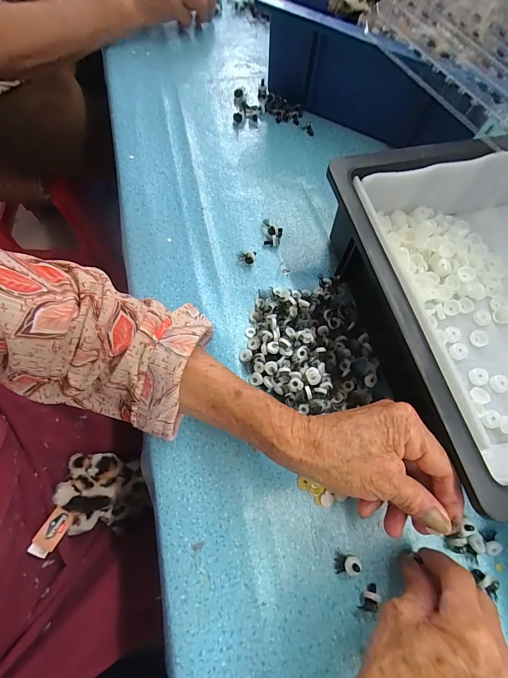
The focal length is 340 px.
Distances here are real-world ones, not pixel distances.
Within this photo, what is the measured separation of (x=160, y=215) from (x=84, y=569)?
39.7 centimetres

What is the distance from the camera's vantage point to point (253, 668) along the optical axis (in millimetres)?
246

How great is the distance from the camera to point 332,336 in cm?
33.9

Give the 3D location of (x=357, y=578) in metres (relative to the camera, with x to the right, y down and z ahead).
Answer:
(0.082, 0.190, 0.271)

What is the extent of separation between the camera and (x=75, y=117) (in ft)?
2.32

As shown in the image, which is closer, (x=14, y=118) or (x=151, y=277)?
(x=151, y=277)

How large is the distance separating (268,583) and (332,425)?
14.0cm

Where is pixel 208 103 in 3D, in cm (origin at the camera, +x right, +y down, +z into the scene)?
(-6.1, -31.7, 46.0)

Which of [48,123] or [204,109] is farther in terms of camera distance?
[48,123]

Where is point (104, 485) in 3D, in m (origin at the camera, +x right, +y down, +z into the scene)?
(-0.171, 0.167, 0.389)

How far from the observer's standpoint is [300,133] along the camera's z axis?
46.1 cm

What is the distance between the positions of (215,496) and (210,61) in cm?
57.8

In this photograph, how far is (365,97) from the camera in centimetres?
41.2

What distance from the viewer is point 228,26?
0.54 m

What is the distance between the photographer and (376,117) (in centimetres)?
42.5

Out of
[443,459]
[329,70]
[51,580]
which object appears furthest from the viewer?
[329,70]

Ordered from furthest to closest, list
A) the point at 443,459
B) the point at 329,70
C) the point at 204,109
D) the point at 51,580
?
the point at 204,109 → the point at 329,70 → the point at 51,580 → the point at 443,459

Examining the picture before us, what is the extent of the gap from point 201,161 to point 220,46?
235mm

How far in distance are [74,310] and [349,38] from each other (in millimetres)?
390

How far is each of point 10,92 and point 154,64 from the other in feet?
1.00

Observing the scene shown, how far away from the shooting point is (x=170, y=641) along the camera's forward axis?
252 mm

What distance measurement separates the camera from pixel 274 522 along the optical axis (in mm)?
278

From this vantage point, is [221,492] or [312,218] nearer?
[221,492]
